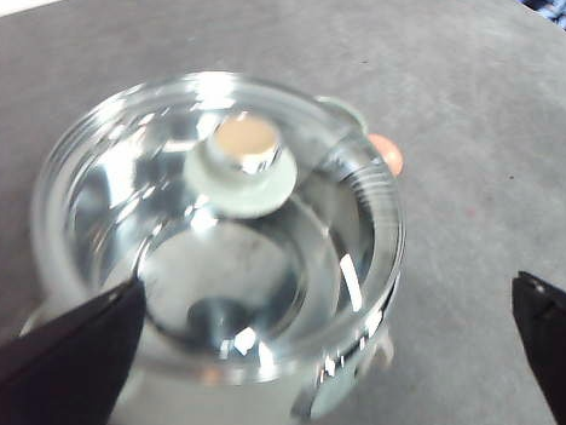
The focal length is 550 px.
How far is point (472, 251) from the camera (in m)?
0.57
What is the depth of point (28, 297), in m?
0.44
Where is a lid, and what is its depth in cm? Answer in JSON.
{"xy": [219, 188], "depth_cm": 32.8}
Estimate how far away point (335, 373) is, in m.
0.34
